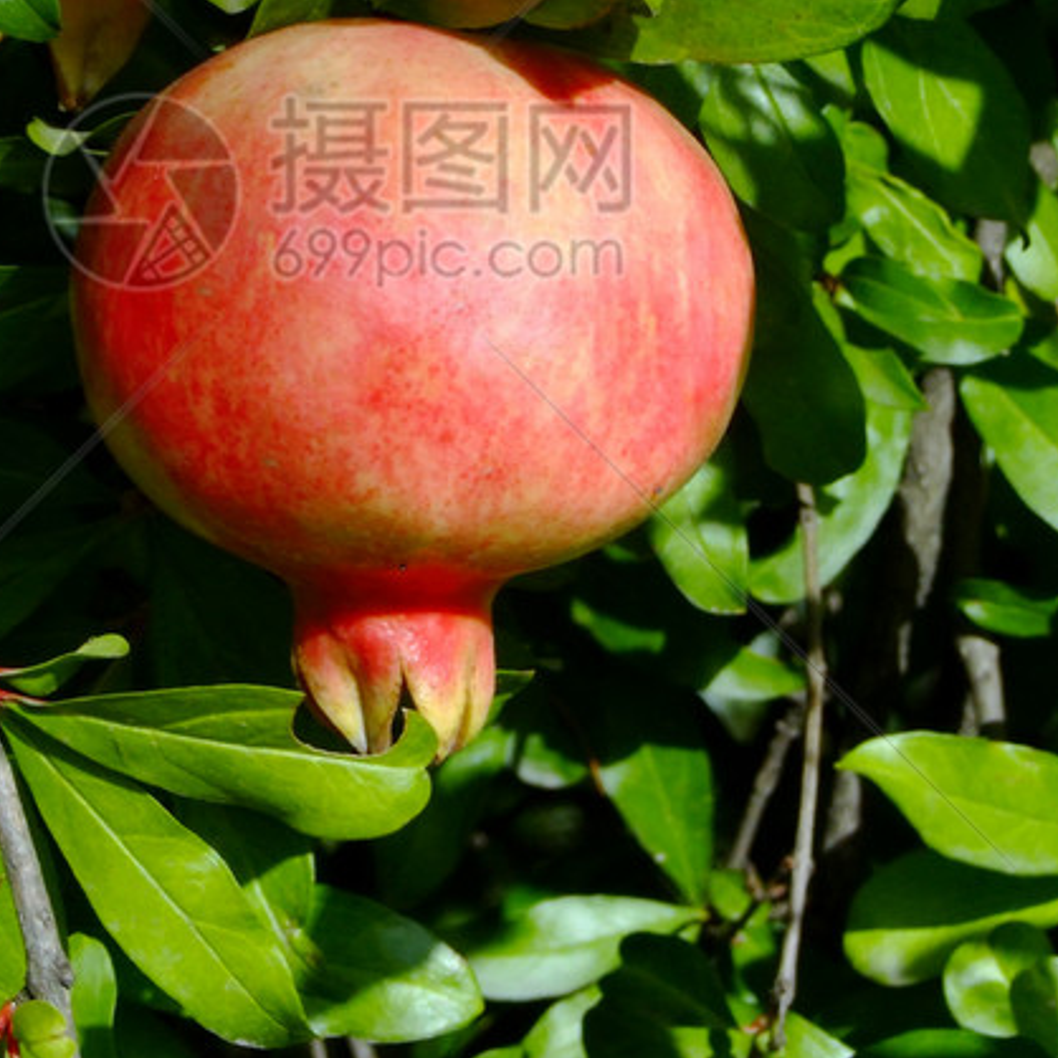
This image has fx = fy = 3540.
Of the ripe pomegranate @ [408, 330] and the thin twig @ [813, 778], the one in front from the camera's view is the ripe pomegranate.
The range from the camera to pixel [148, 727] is 45 centimetres.
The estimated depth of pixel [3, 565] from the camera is 54 centimetres.
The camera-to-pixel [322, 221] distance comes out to 43 centimetres.
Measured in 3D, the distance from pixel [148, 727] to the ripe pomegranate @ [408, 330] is 7 centimetres.
